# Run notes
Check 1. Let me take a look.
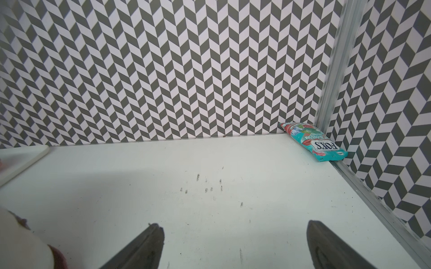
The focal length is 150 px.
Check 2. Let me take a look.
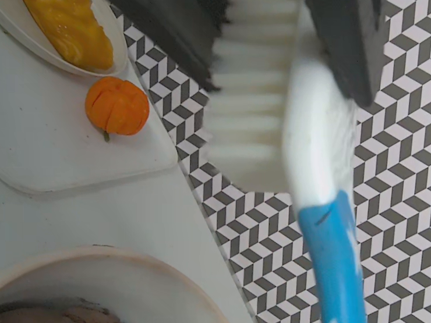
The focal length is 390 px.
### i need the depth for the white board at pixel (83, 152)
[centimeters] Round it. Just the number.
52

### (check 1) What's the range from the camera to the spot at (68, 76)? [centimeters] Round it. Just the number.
41

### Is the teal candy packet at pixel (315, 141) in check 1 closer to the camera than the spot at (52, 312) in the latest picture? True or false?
false

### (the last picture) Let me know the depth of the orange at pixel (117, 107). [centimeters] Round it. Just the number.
54

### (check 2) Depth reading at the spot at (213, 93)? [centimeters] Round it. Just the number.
10

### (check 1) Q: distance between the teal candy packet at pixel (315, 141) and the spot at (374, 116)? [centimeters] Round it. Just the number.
12

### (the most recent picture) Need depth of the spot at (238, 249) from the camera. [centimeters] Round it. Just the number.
64

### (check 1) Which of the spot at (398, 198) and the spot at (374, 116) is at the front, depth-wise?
spot at (398, 198)

